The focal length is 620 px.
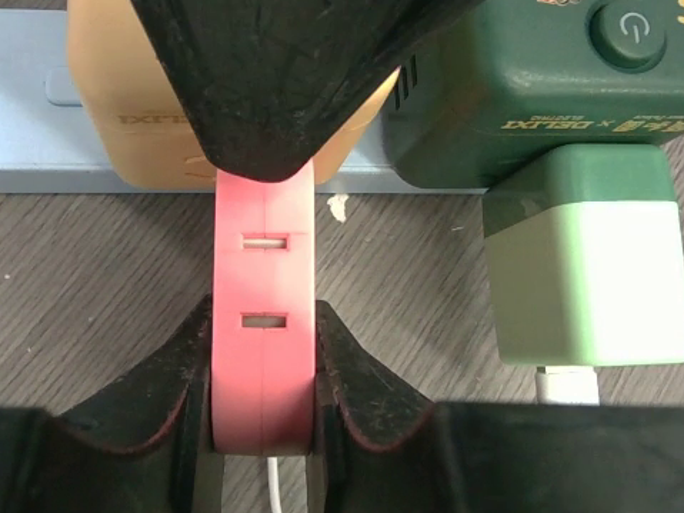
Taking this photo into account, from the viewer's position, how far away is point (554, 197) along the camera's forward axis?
12.9cm

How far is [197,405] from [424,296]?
0.346ft

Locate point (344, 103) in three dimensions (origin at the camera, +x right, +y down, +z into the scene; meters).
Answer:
(0.000, -0.019, 0.077)

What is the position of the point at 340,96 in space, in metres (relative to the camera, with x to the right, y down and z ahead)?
(0.000, -0.020, 0.075)

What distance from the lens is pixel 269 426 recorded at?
0.106 m

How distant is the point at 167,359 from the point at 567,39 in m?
0.089

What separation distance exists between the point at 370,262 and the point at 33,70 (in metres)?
0.106

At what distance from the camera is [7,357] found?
0.157m

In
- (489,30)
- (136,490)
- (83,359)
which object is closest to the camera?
(136,490)

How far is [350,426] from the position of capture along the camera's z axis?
0.243ft

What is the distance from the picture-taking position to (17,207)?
16.5 cm

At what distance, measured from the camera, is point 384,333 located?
0.184m

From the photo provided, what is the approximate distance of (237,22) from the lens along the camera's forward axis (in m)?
0.064

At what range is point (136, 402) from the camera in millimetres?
82

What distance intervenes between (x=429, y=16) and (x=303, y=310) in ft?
0.190

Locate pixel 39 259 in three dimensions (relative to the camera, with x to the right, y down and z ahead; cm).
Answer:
(-8.5, 0.1, 16.4)

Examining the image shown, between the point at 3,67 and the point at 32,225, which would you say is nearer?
the point at 3,67

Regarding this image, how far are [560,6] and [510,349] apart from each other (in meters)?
0.075

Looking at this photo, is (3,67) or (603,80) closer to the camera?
(603,80)

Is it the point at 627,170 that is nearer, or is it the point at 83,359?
the point at 627,170

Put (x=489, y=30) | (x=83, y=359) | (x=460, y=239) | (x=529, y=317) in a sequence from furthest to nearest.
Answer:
(x=460, y=239), (x=83, y=359), (x=529, y=317), (x=489, y=30)

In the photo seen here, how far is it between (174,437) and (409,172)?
98 mm

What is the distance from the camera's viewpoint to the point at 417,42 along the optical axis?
0.070 metres
